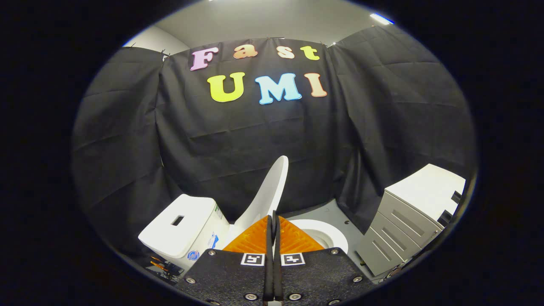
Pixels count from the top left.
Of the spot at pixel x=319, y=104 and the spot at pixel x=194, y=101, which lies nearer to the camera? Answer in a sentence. It looks like the spot at pixel x=194, y=101 is nearer.
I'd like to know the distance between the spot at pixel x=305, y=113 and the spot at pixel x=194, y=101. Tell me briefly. Around 964 millimetres.
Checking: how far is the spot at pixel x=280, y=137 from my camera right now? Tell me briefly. Depth: 1122 millimetres.
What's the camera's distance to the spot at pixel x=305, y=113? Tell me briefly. Looks like 1148 millimetres.
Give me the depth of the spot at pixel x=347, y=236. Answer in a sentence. The spot at pixel x=347, y=236 sits about 810 millimetres away.
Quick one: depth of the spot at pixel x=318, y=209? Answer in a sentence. The spot at pixel x=318, y=209 sits about 1246 millimetres away.
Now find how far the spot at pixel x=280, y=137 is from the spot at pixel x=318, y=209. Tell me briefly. Around 875 millimetres.
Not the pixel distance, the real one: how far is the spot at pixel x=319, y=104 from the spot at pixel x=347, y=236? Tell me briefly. Around 1322 millimetres, point to point.
